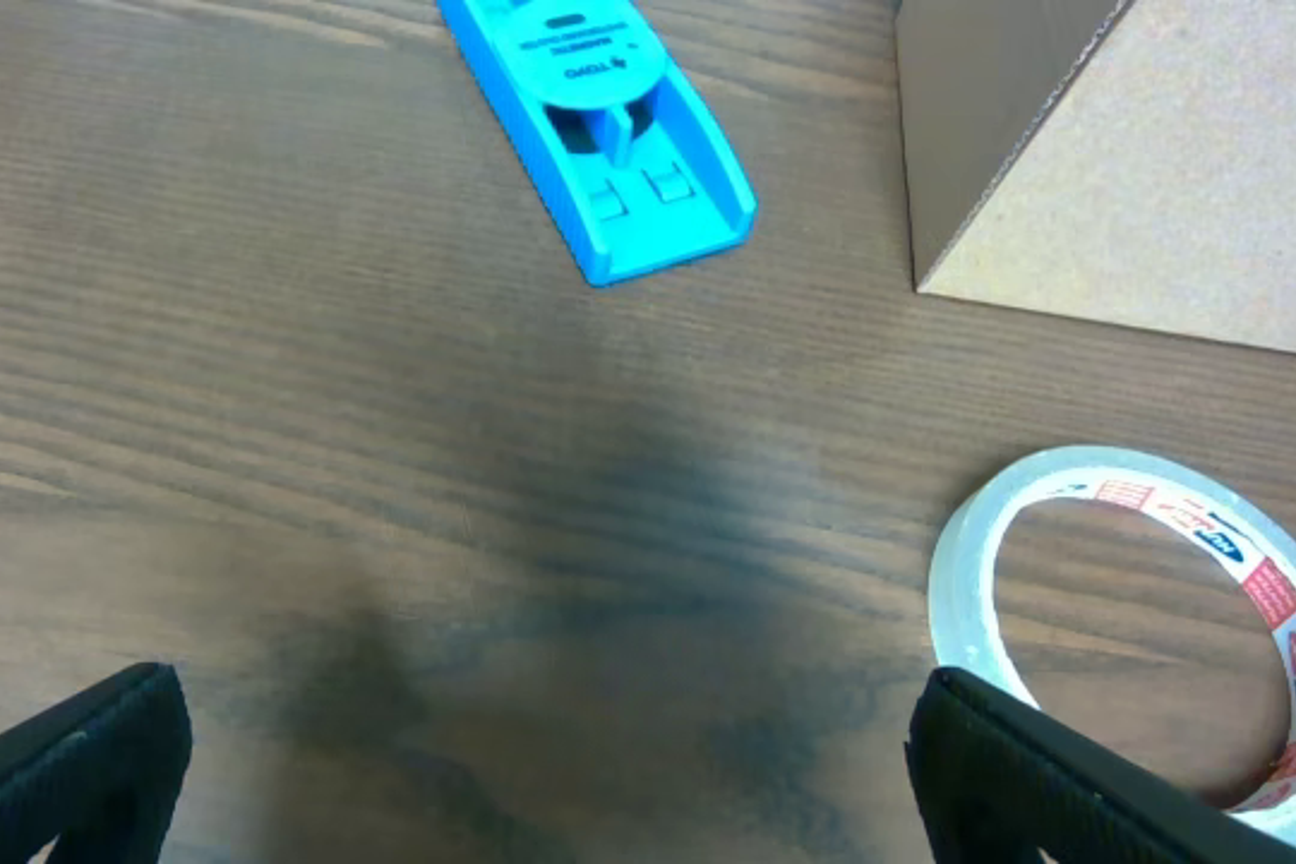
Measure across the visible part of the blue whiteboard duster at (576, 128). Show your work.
Real size ≈ 5.4 cm
Edges: (521, 159), (680, 72)
Size in the image = √((680 − 521)² + (159 − 72)²) = 181 px
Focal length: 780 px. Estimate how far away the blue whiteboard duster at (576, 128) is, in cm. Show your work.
Depth = focal length × real size / size in the image = 780 × 5.4 / 181 = 23.3 cm
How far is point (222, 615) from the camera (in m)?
0.176
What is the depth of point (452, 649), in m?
0.175
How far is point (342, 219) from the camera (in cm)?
23.3
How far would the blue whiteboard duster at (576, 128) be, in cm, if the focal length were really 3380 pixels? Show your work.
Depth = focal length × real size / size in the image = 3380 × 5.4 / 181 = 100.8 cm
